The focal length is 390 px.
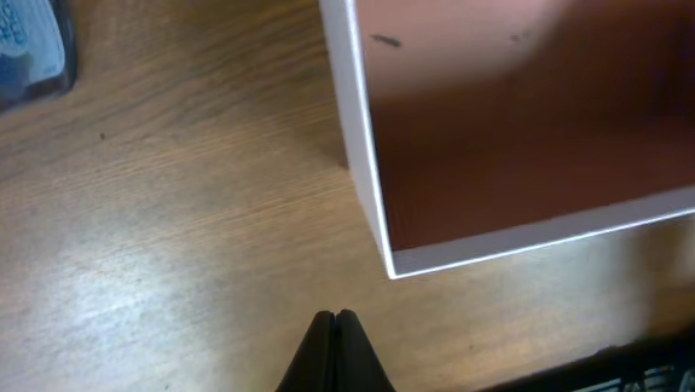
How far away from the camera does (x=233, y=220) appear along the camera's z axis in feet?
0.771

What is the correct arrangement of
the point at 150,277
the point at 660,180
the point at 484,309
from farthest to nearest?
1. the point at 484,309
2. the point at 150,277
3. the point at 660,180

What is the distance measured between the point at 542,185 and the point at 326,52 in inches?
4.93

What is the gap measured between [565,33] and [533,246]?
0.123m

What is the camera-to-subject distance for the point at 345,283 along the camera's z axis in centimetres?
27.3

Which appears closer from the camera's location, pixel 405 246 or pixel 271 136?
pixel 405 246

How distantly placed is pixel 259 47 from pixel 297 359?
0.527ft

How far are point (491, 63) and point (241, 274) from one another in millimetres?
196

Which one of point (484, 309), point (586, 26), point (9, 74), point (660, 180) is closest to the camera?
point (9, 74)

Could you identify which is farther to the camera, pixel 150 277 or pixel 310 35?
pixel 150 277

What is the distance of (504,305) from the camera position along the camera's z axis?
0.309 m

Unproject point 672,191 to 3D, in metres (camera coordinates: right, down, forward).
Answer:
(0.143, -0.002, 0.174)

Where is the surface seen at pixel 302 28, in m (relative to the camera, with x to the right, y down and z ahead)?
(-0.022, -0.081, 0.188)

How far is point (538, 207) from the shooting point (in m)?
0.179

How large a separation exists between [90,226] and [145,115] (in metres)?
0.079

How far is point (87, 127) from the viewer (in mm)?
195

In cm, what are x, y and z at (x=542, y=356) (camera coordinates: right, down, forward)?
(17.3, 14.2, 35.1)

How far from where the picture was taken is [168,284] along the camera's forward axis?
251mm

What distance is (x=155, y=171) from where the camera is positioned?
8.36 inches

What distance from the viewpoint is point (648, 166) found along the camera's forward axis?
19.4cm

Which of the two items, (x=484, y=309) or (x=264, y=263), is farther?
(x=484, y=309)

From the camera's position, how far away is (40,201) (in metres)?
0.211

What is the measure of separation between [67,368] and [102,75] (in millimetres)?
218
